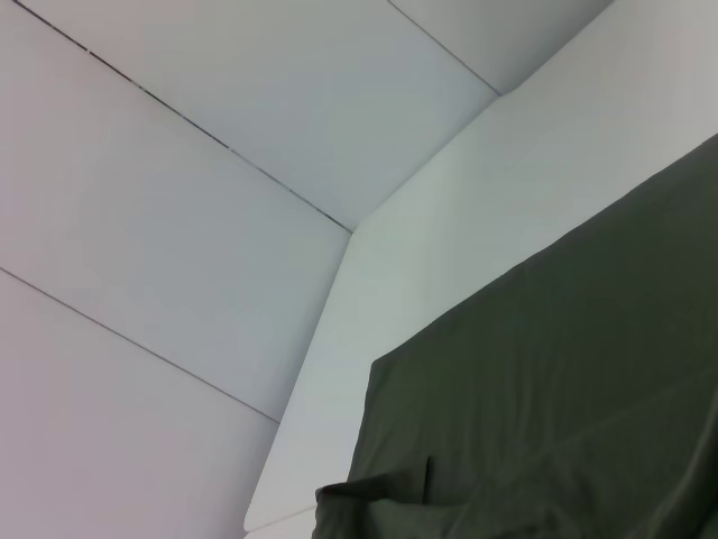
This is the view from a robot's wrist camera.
What's the z-distance of the surface at x=266, y=332 from the camera, in centimetres?
Roughly 107.6 cm from the viewpoint.
Quick one: the surface at x=176, y=219 or the surface at x=368, y=432, which is farther out from the camera?
The surface at x=176, y=219 is further.
What's the z-distance of the surface at x=347, y=167 from the camera, in centimetres?
I'd estimate 112.7 cm.
